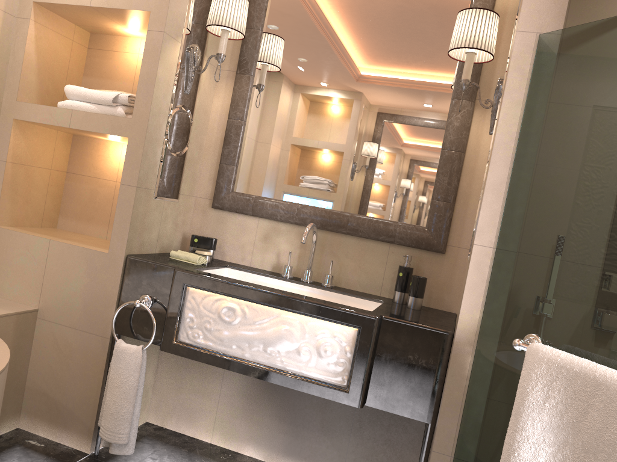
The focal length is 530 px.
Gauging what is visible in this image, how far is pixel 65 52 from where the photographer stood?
2.59m

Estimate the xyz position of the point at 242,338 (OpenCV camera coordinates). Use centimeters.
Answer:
(-25, 41, 202)

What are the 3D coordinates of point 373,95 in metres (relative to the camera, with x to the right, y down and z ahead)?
(0.29, -0.61, 2.40)

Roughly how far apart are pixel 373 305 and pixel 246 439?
88 centimetres

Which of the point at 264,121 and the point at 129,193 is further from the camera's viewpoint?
the point at 264,121

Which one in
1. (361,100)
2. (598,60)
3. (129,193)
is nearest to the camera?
(129,193)

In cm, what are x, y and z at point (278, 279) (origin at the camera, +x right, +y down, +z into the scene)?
(-14, 22, 240)

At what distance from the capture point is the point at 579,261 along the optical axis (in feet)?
12.2

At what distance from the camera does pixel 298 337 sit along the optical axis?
6.43ft

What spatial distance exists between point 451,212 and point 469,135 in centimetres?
35

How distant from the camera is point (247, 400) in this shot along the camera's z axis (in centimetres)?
248

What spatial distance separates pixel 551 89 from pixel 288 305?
3035mm

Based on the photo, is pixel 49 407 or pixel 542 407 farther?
pixel 49 407

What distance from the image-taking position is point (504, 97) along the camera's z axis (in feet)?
5.12

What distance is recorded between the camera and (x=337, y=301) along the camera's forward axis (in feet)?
7.59

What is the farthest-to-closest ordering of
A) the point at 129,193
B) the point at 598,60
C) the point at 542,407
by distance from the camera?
the point at 598,60, the point at 129,193, the point at 542,407

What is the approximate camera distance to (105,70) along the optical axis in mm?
2683

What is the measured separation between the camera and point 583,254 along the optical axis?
3710mm

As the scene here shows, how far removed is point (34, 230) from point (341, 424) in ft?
5.47

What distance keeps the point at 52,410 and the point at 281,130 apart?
1598mm

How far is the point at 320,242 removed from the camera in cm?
248

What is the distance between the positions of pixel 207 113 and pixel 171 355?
3.93 feet

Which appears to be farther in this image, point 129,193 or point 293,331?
point 129,193
